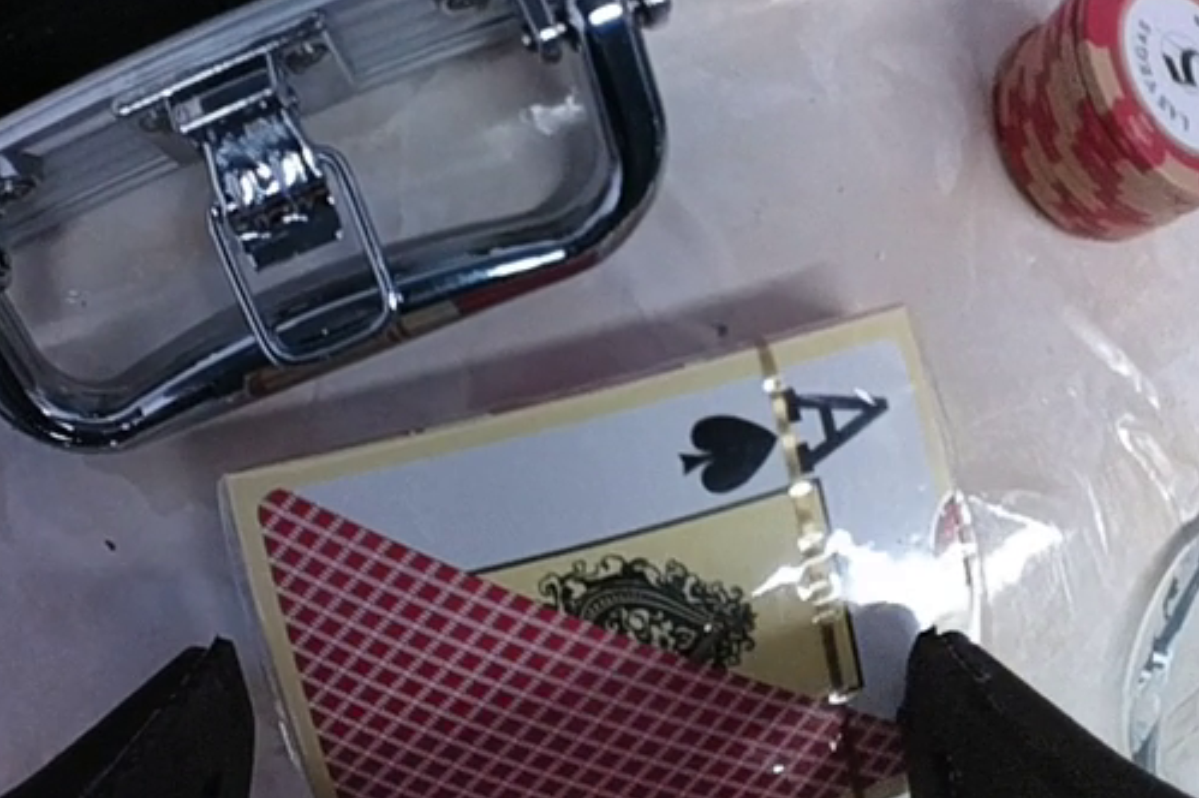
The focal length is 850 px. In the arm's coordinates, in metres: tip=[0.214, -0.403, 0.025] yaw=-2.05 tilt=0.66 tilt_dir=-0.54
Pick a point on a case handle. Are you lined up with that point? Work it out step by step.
Case handle: pixel (219, 364)
Where the gripper would land if it went straight down: (573, 694)
Error right in the image ≈ -0.046 m
Error up in the image ≈ 0.041 m
Image right, in the arm's axes = (cos(yaw), sin(yaw)) = (cos(-2.05), sin(-2.05)) = (-0.461, -0.887)
Image up, in the arm's axes = (-sin(yaw), cos(yaw)) = (0.887, -0.461)
Move = error right · image right + error up · image up = -0.046 · (-0.461, -0.887) + 0.041 · (0.887, -0.461) = (0.058, 0.022) m
New position = tip + move = (0.214, -0.403) + (0.058, 0.022) = (0.272, -0.381) m
Distance to move = √(0.058² + 0.022²) = 0.062 m
Lined up (within 0.02 m)? 0.062 ≥ 0.02, so no
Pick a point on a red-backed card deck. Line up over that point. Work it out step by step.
Red-backed card deck: pixel (621, 616)
Where the gripper would land if it went straight down: (573, 694)
Error right in the image ≈ 0.005 m
Error up in the image ≈ 0.009 m
Image right, in the arm's axes = (cos(yaw), sin(yaw)) = (cos(-2.05), sin(-2.05)) = (-0.461, -0.887)
Image up, in the arm's axes = (-sin(yaw), cos(yaw)) = (0.887, -0.461)
Move = error right · image right + error up · image up = 0.005 · (-0.461, -0.887) + 0.009 · (0.887, -0.461) = (0.006, -0.009) m
New position = tip + move = (0.214, -0.403) + (0.006, -0.009) = (0.220, -0.412) m
Distance to move = √(0.006² + (-0.009)²) = 0.011 m
Lined up already (within 0.02 m)? 0.011 < 0.02, so yes
